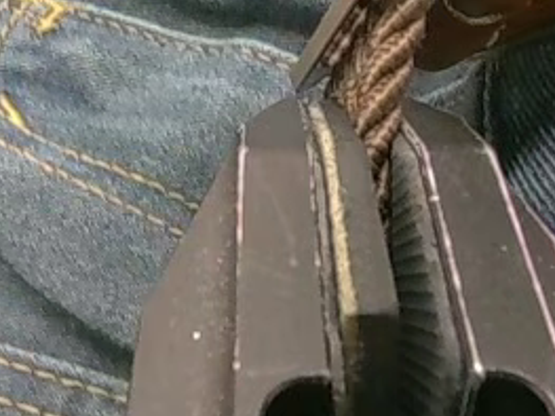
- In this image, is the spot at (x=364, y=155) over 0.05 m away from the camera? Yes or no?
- yes
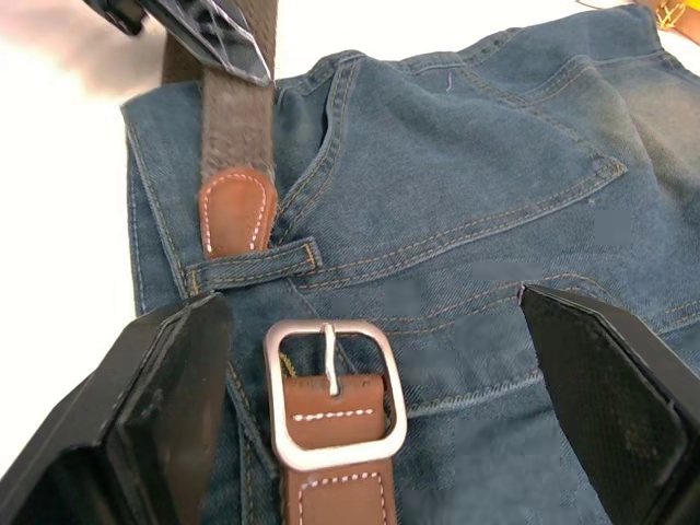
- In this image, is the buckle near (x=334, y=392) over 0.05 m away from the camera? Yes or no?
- yes
